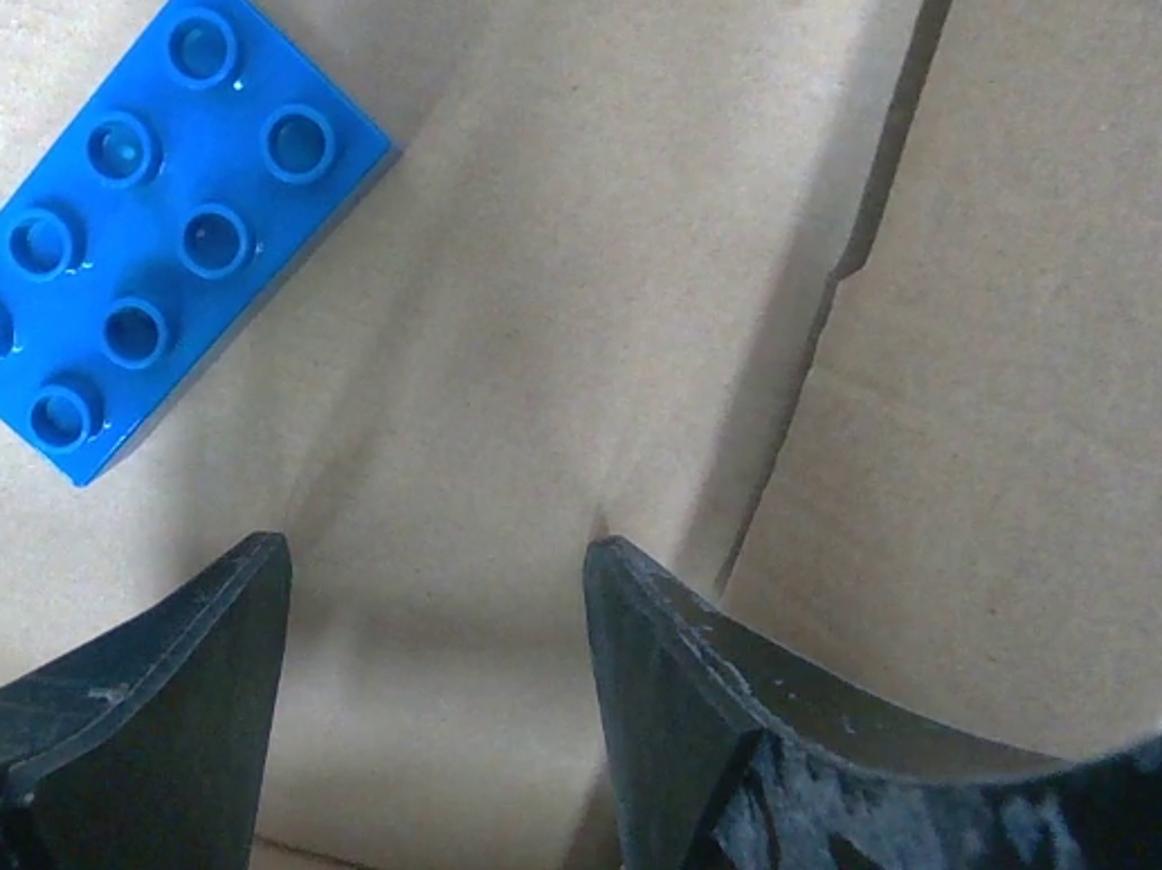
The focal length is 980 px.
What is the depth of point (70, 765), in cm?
6.5
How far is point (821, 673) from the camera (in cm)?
9.1
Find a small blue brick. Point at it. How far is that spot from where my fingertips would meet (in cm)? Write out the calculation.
Where the fingertips would meet: at (435, 560), depth: about 14.9 cm
Small blue brick: at (210, 160), depth: about 12.7 cm
Forward = object depth - fingertip depth = 12.7 - 14.9 = -2.2 cm
Right of the fingertips: about -2.9 cm
Down from the fingertips: about -5.5 cm
Total distance = sqrt(forward^2 + right^2 + down^2) = sqrt((-2.2)^2 + (-2.9)^2 + (-5.5)^2) = 6.6 cm
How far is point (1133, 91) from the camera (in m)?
0.102
